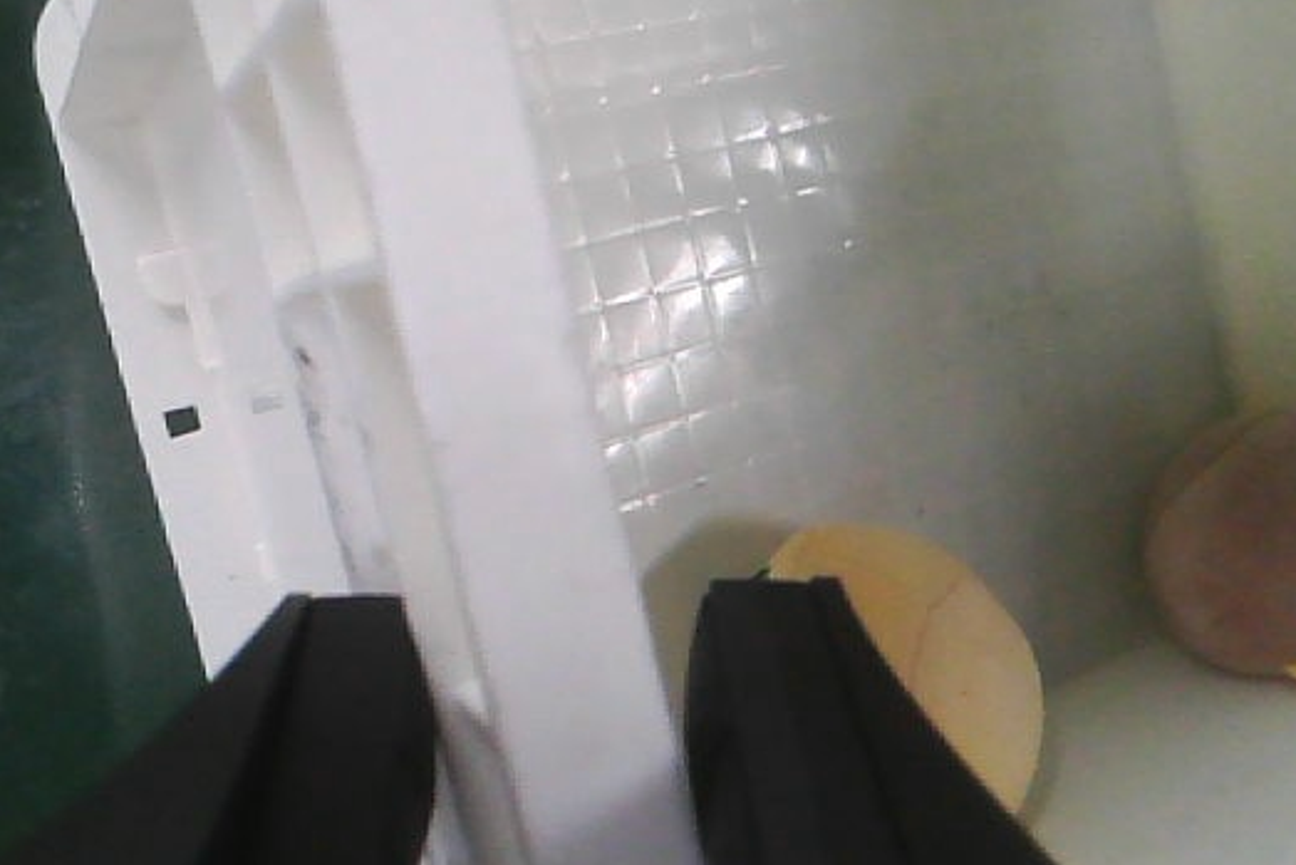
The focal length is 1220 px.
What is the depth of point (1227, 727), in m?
0.345
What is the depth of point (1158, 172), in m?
0.443
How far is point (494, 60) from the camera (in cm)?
9.8
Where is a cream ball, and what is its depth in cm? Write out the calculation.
Location: (950, 650)
Edge pixels: (821, 525), (1043, 742)
Apparent span = sqrt((1043 - 821)^2 + (742 - 525)^2) = 310 px
Real span: about 8.1 cm
Depth = focal length * real span / apparent span = 1220 * 8.1 / 310 = 31.9 cm
